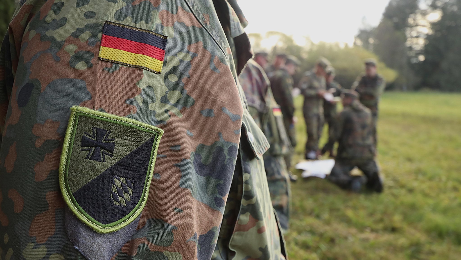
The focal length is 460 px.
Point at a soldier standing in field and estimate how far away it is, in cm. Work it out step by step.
Pixel: (272, 133)
Edges: (255, 55), (287, 228)
Apparent size = sqrt((287 - 255)**2 + (228 - 55)**2) = 176 px
Real size ~ 141.1 cm
Distance = focal length * real size / apparent size = 460 * 141.1 / 176 = 368.8 cm
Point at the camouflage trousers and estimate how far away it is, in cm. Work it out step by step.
Pixel: (279, 187)
Edges: (273, 155), (285, 229)
Apparent size = sqrt((285 - 273)**2 + (229 - 155)**2) = 75 px
Real size ~ 60.4 cm
Distance = focal length * real size / apparent size = 460 * 60.4 / 75 = 370.5 cm
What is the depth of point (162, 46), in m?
2.135
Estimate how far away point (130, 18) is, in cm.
211.9
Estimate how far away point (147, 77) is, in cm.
211.2
